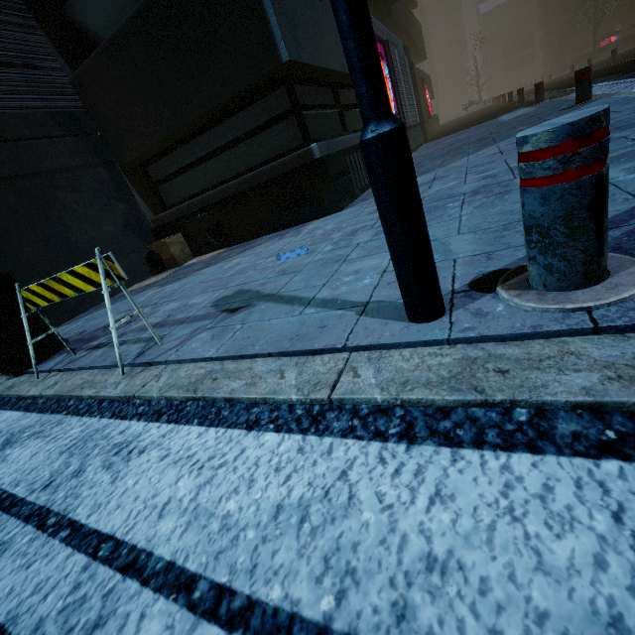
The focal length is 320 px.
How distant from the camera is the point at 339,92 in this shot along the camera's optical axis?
6.51 metres

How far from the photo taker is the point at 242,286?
2959mm

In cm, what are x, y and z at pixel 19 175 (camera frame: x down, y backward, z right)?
(-214, -478, -449)

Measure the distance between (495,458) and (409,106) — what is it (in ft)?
42.5

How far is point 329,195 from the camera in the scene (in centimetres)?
477

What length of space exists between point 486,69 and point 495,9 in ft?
32.3

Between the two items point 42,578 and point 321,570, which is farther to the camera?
point 42,578

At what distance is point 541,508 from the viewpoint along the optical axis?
2.15 ft

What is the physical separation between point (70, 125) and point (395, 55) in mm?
9372

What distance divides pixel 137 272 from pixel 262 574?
21.6ft

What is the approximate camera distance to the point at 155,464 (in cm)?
121

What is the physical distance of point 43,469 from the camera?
147 cm

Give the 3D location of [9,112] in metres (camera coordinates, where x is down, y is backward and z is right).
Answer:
(-3.07, -4.76, -4.62)

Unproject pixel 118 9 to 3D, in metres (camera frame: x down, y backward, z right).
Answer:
(-4.92, -5.07, -3.17)

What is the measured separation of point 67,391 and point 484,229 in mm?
3002

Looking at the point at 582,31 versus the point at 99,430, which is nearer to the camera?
the point at 99,430

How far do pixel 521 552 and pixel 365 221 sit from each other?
3.29 m

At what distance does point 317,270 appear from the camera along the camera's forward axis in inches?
99.3

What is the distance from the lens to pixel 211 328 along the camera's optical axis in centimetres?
220

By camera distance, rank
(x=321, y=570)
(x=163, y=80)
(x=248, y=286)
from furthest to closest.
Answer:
(x=163, y=80), (x=248, y=286), (x=321, y=570)

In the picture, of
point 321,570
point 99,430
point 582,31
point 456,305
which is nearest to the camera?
point 321,570

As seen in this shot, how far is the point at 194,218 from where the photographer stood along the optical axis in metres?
5.93

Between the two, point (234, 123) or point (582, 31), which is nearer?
point (234, 123)
